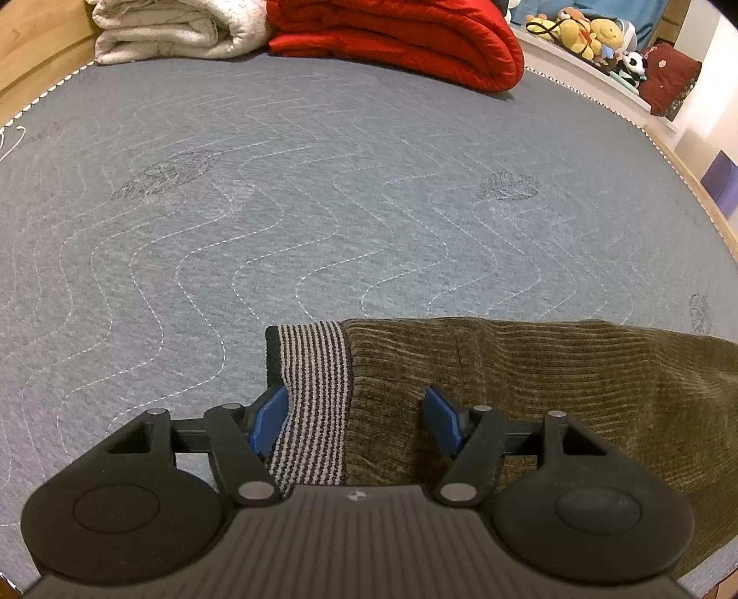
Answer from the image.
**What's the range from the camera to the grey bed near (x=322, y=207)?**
about 33.7 cm

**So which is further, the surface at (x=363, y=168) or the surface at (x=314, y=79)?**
the surface at (x=314, y=79)

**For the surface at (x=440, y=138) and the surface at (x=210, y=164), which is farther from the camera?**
the surface at (x=440, y=138)

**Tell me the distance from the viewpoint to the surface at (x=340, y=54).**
about 62.2 cm

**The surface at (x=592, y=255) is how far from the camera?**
about 37.8 cm

